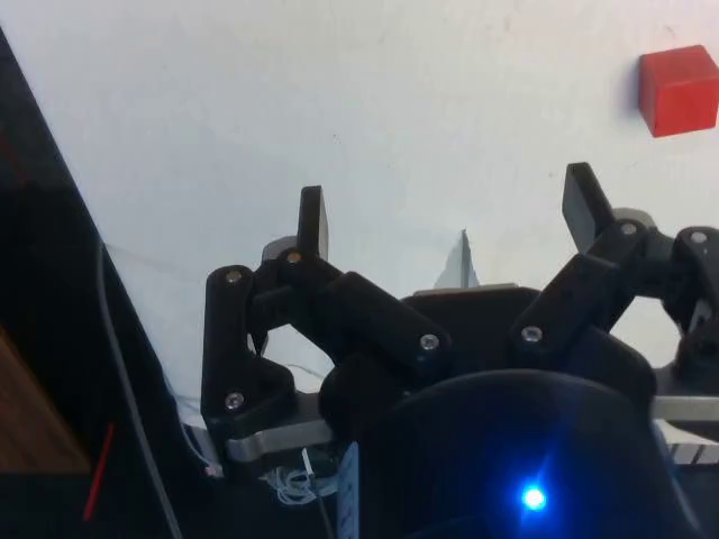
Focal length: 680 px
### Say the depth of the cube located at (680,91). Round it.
About 21in

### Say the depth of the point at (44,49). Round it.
About 22in

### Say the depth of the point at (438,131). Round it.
About 24in

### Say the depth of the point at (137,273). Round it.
About 30in

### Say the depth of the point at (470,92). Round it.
About 23in

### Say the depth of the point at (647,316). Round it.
About 31in

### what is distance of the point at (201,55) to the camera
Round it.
About 22in

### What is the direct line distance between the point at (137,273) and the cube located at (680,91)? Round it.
About 22in

